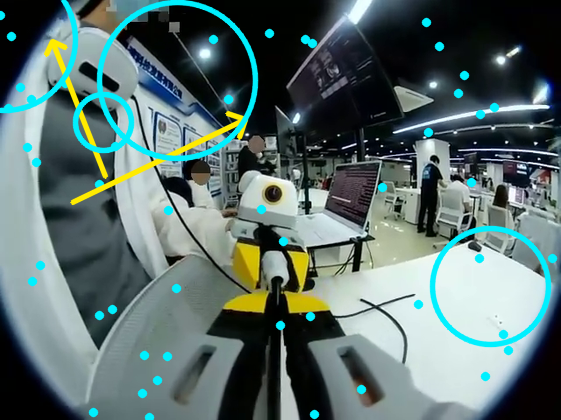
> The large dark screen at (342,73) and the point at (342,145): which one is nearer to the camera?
large dark screen at (342,73)
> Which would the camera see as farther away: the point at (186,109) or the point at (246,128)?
point at (246,128)
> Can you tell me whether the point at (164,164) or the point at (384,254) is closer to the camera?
point at (164,164)
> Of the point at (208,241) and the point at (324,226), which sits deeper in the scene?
point at (324,226)
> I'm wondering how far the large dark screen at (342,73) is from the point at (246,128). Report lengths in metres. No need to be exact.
4.6
